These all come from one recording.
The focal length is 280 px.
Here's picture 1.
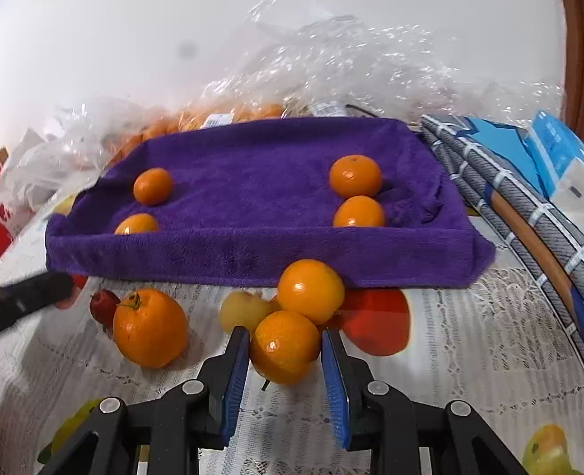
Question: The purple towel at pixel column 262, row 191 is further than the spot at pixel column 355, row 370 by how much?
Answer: 6.2 inches

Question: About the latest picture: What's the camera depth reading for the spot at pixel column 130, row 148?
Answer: 14.3 inches

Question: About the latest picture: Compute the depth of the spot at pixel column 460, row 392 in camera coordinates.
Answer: 4.1 inches

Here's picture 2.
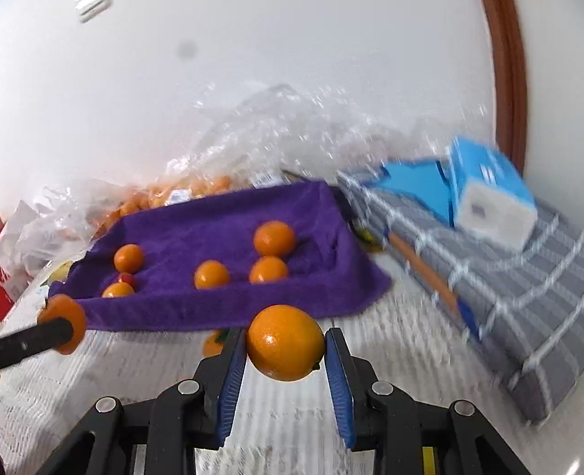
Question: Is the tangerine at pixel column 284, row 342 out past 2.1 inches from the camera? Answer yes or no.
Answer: yes

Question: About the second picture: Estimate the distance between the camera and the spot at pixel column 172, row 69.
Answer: 16.9 inches

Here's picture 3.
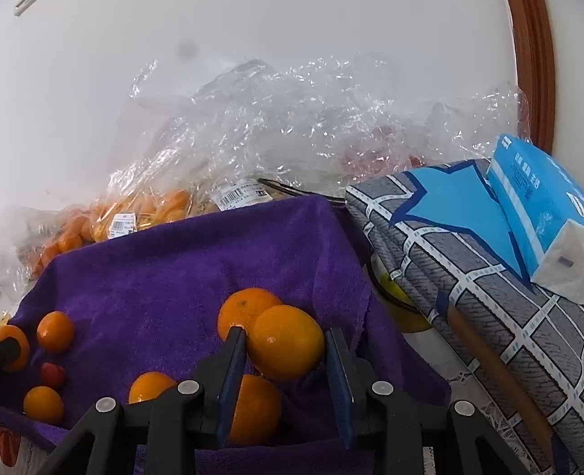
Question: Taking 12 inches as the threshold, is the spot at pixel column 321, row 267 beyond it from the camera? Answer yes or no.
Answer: no

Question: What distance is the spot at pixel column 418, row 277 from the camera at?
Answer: 6.2 inches

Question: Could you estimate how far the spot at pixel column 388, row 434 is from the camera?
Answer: 2.1 inches

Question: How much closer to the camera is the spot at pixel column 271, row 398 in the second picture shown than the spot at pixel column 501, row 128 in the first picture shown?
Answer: 3.6 inches

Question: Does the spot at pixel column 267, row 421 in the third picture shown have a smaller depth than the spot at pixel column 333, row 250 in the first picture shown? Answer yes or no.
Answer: yes

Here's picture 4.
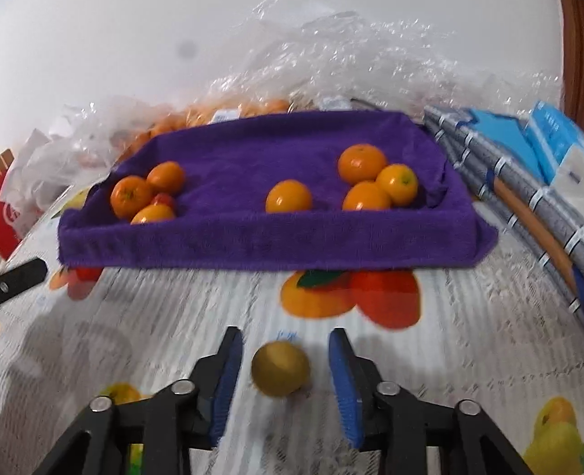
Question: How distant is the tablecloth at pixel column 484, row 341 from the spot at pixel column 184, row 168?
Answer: 13.0 inches

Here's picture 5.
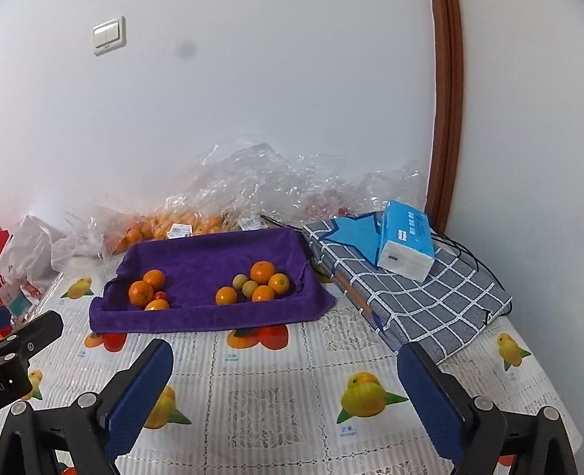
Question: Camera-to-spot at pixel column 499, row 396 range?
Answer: 9.2 inches

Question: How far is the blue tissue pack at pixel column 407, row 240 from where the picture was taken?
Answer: 16.3 inches

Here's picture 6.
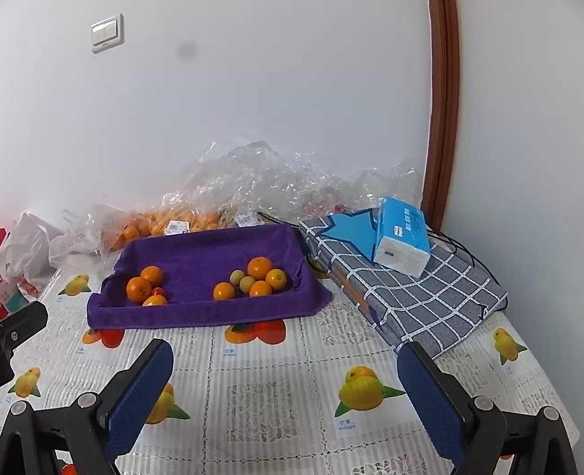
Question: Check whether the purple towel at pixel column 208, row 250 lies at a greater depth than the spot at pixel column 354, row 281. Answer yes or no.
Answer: yes

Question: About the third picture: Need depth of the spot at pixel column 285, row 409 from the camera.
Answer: 4.8 inches

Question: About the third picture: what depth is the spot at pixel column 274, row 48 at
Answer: 12.0 inches

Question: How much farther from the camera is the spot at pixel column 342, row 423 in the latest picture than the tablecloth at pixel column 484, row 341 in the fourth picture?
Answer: 4.7 inches

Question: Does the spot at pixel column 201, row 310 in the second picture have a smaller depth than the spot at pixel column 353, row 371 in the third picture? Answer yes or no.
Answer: no

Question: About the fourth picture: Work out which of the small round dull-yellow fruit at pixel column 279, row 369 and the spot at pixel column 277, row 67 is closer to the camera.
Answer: the small round dull-yellow fruit at pixel column 279, row 369

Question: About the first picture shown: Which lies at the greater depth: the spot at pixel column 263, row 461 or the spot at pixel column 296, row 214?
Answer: the spot at pixel column 296, row 214

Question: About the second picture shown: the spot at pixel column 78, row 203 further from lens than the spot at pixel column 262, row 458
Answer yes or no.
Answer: yes

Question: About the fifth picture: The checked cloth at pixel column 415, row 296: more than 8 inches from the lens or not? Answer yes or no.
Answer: yes

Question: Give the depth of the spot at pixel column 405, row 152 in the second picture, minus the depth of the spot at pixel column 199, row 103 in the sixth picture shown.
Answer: -5.1 inches

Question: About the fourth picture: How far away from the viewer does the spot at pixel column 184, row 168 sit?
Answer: 12.1 inches

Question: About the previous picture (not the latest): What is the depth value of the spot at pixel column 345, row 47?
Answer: 20.6 inches

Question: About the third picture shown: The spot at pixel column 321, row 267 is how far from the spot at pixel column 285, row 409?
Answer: 3.8 inches

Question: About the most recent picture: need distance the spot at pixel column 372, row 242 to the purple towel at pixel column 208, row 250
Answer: 12.4 inches

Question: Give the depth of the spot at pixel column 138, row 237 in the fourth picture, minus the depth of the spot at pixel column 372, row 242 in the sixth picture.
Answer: -12.6 inches

